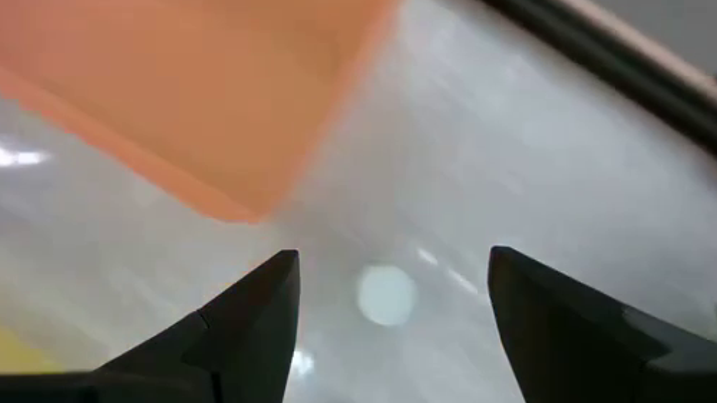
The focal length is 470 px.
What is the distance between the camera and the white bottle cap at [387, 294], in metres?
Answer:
0.272 metres
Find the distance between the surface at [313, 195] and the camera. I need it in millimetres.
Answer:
278 millimetres
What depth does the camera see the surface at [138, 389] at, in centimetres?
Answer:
4.3 centimetres
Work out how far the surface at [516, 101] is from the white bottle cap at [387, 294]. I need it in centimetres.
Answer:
14.2 centimetres
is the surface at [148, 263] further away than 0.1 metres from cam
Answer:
yep
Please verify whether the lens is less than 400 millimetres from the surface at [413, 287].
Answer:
yep
